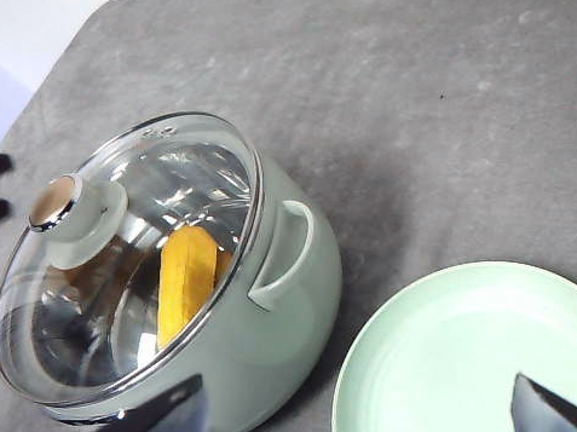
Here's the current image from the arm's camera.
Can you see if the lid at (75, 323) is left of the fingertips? yep
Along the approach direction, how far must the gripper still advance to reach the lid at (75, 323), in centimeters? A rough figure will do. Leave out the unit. 29
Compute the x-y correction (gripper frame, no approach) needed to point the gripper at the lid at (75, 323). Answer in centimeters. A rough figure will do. 23 to the left, then 12 down
